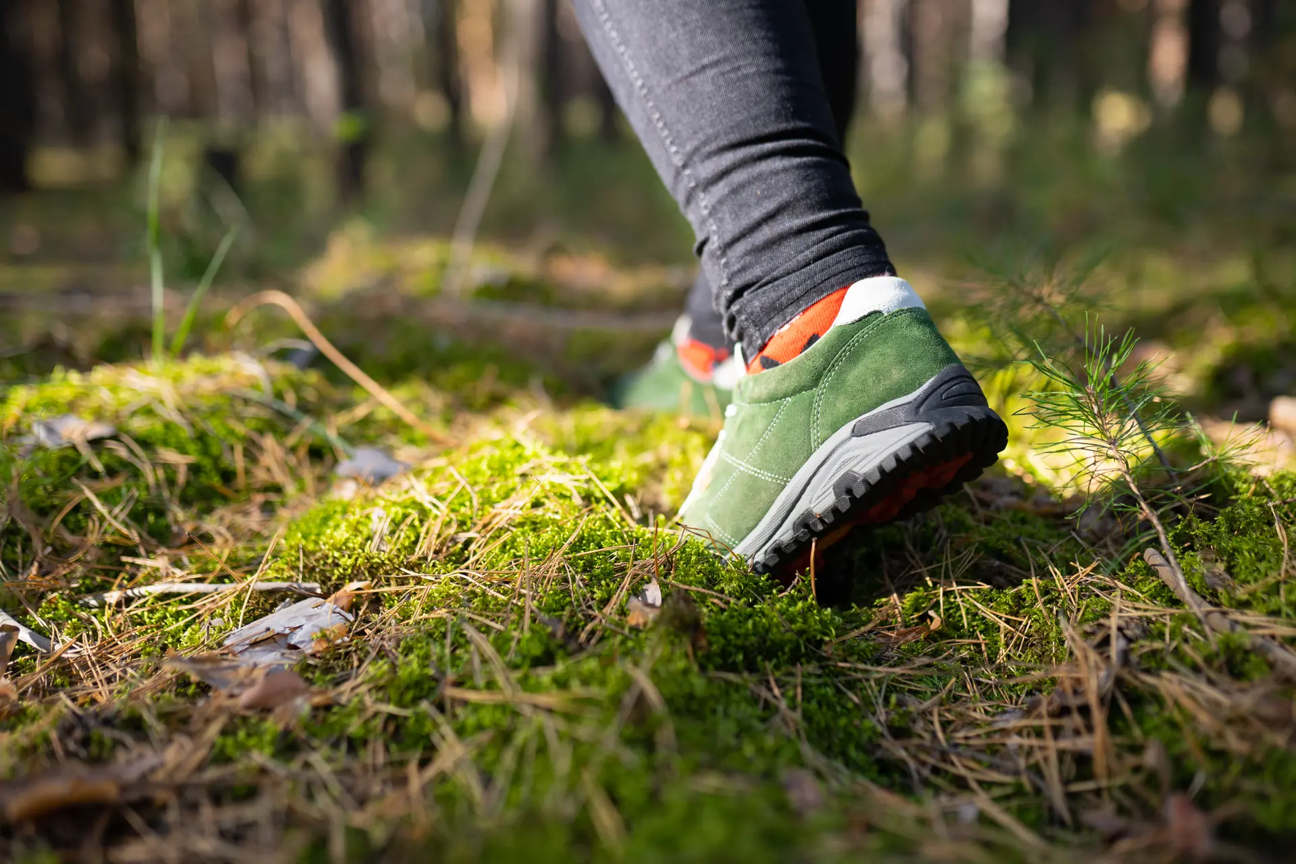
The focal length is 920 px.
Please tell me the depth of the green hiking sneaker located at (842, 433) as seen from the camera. 53.9 centimetres
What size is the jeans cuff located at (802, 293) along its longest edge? 10.4 centimetres
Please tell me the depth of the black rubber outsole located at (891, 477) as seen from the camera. 49.7 centimetres
